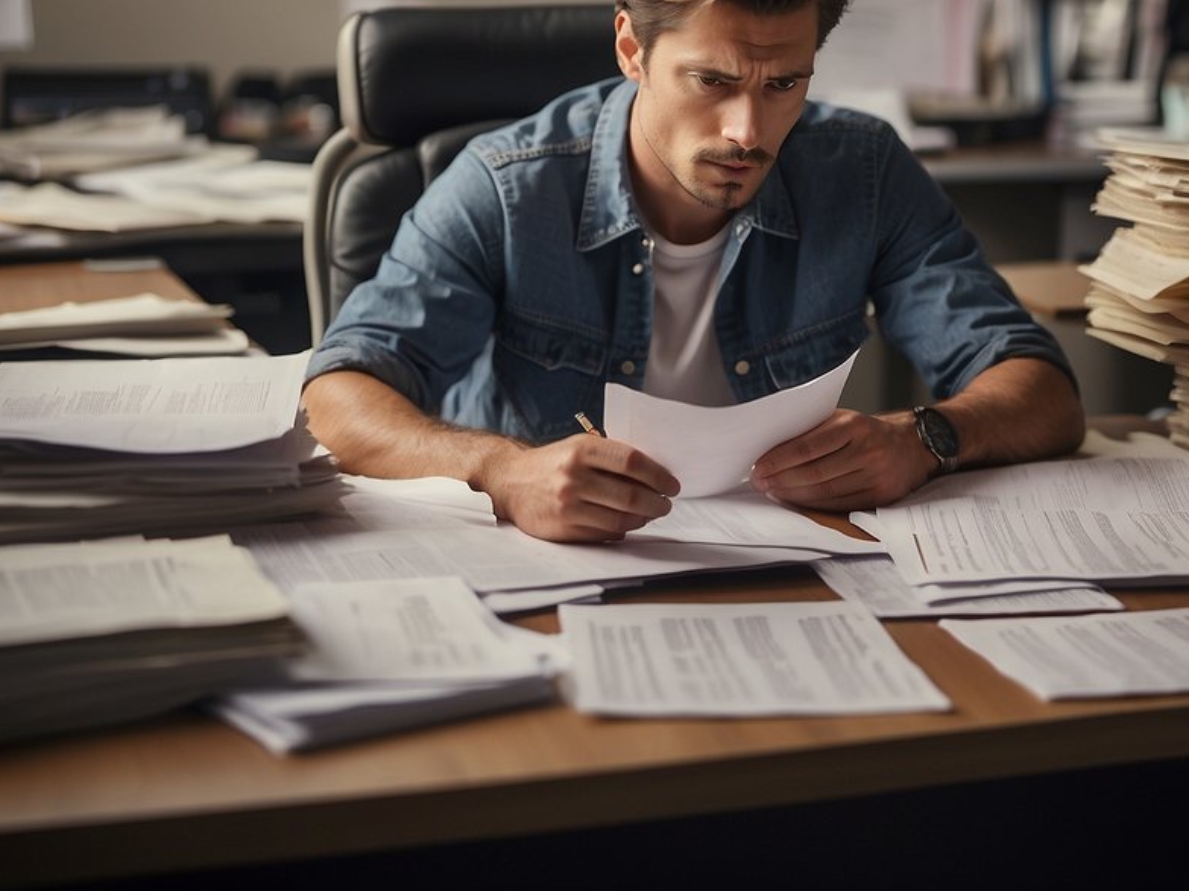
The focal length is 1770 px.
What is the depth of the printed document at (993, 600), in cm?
117.1
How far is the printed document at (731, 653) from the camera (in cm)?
104.8
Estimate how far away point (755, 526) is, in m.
1.28
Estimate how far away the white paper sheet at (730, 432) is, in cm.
129.4
